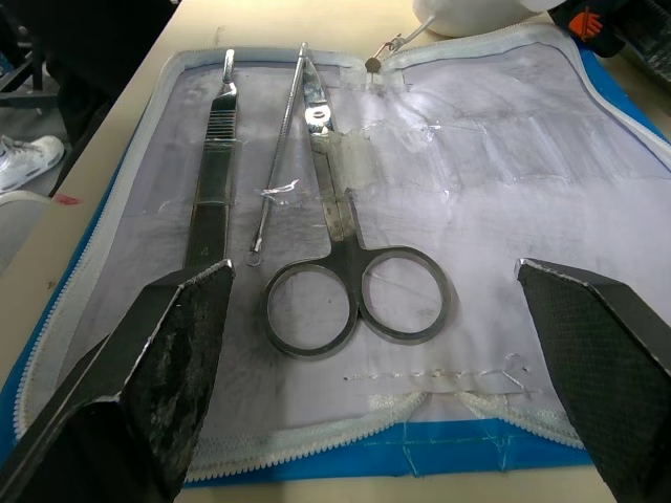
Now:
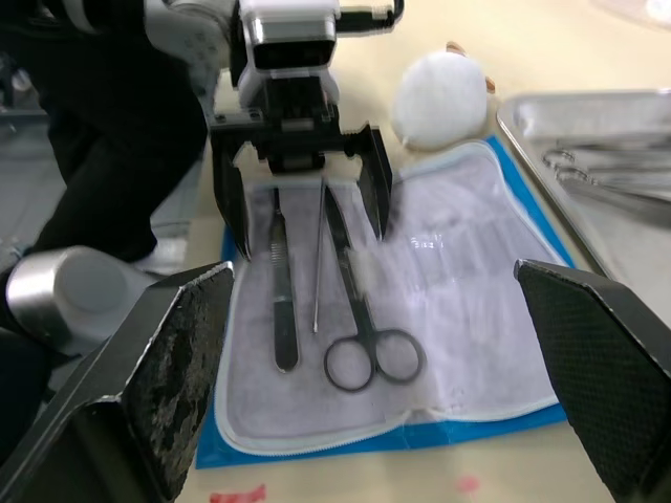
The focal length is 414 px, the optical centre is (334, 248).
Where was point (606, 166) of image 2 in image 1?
out of view
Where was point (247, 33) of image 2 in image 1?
out of view
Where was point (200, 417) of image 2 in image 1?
on the gripper
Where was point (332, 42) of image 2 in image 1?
out of view
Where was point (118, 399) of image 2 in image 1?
on the gripper
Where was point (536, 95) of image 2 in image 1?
out of view
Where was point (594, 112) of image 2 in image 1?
out of view
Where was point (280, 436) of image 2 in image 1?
hidden
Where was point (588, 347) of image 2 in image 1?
on the gripper
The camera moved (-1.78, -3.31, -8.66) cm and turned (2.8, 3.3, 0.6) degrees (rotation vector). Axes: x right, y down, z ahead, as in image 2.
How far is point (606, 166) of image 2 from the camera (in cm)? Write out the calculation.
In image 1: out of view, so can't triangulate
Depth by eye ≈ 30.5 cm
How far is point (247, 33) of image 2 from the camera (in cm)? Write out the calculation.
In image 1: out of view, so can't triangulate
Depth by eye ≈ 20.2 cm
